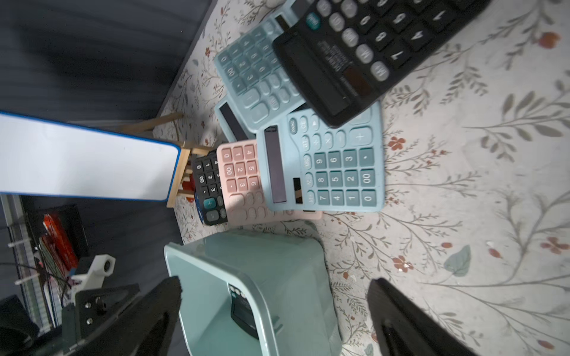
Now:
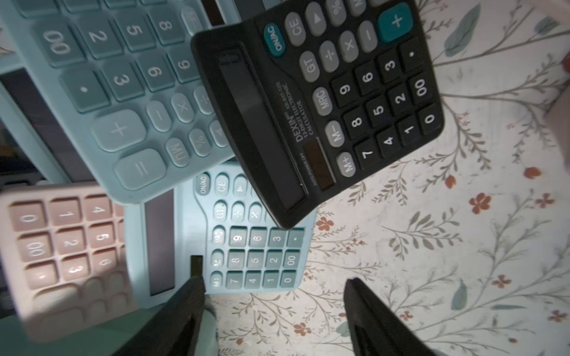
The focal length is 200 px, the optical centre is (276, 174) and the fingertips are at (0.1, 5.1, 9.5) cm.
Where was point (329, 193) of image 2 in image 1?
[370, 98]
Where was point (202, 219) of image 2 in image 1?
[296, 150]
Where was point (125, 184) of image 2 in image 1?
[253, 121]
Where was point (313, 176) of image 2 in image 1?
[353, 89]
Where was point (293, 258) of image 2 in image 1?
[367, 176]
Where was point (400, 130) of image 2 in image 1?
[429, 21]
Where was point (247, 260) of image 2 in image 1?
[330, 180]
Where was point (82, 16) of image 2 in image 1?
[237, 60]
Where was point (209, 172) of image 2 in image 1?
[295, 117]
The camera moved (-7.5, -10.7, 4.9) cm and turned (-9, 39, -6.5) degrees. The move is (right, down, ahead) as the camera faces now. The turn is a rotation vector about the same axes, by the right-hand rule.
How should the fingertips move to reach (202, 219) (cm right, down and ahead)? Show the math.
Same point in image 1: (296, 150)
Lens distortion: small
Without the rotation = (296, 150) rotated by (9, -39, 6.5) degrees = (148, 102)
Disparity in y = 102 - 219 = -117 px
Pixels from centre = 102 - 174 = -72 px
Depth = (focal length * move down - pixels from centre * move ahead) / disparity = (200 * (-10.7) - (-72) * 4.9) / (-117) = (-2140 - (-352.8)) / (-117) = -1787.2 / (-117) = 15.3 cm
Right of the camera ~ -5.6 cm
Down from the camera ~ 3.2 cm
Offset = (right, down, depth) - fingertips = (-5.6, 3.2, 15.3) - (0.1, 5.1, 9.5) = (-5.7, -1.9, 5.8) cm
Between the fingers? no
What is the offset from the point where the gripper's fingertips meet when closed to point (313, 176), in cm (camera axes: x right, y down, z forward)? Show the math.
Same point in image 1: (353, 89)
Lens distortion: small
Without the rotation = (353, 89) rotated by (9, -39, 6.5) degrees = (223, 54)
Disparity in y = 54 - 176 = -122 px
Pixels from centre = 54 - 174 = -120 px
Depth = (focal length * move down - pixels from centre * move ahead) / disparity = (200 * (-10.7) - (-120) * 4.9) / (-122) = (-2140 - (-588)) / (-122) = -1552 / (-122) = 12.7 cm
Right of the camera = (x - centre x) * depth / focal length = (313 - 276) * 12.7 / 200 = 2.3 cm
Down from the camera = (y - centre y) * depth / focal length = (176 - 174) * 12.7 / 200 = 0.1 cm
Offset = (right, down, depth) - fingertips = (2.3, 0.1, 12.7) - (0.1, 5.1, 9.5) = (2.2, -5.0, 3.2) cm
Between the fingers? no
